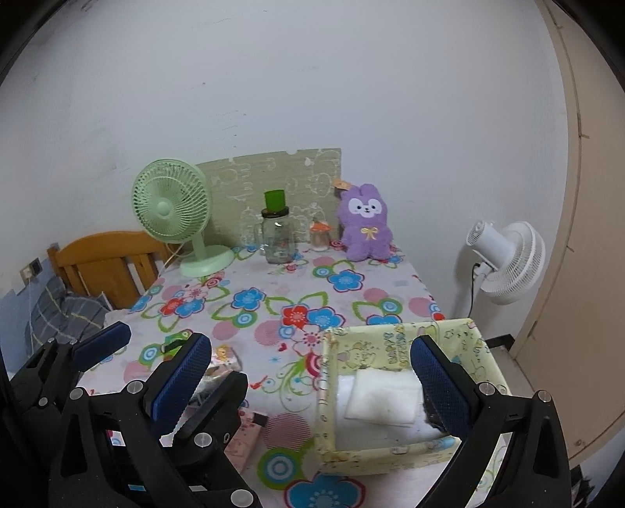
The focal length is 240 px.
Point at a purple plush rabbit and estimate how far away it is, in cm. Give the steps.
Location: (365, 224)
Endpoints: (342, 227), (387, 220)
Apparent span = sqrt((387 - 342)**2 + (227 - 220)**2) = 46 px
Physical span ~ 12.1 cm
Depth = focal length * physical span / apparent span = 240 * 12.1 / 46 = 63.1 cm
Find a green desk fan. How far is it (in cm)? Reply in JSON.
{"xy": [175, 218], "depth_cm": 47.7}
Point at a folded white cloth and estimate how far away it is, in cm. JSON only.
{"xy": [381, 400], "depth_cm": 24.2}
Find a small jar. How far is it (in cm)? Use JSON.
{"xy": [319, 234], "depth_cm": 64.5}
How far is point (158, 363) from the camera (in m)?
0.34
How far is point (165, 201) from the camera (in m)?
0.45
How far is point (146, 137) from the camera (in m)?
0.56
